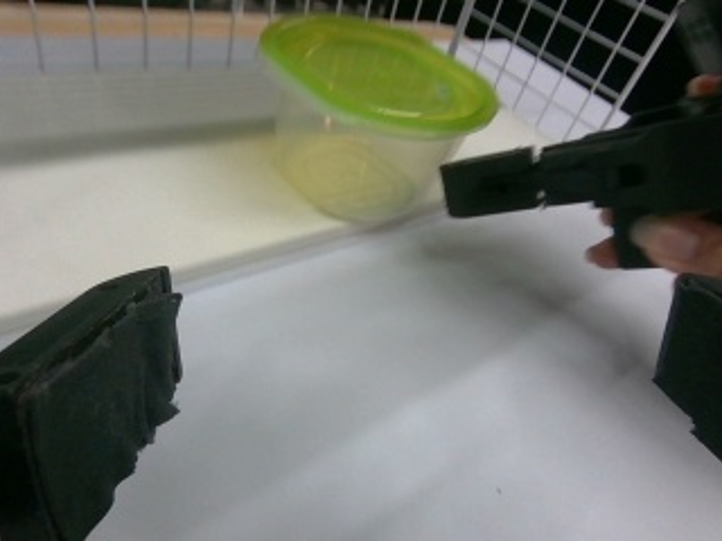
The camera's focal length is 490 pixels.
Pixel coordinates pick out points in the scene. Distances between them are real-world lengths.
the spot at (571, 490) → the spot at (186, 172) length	206mm.
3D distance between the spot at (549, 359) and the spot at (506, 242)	81mm.
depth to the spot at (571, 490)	175mm.
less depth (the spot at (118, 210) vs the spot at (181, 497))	The spot at (181, 497).
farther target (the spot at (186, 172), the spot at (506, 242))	The spot at (506, 242).
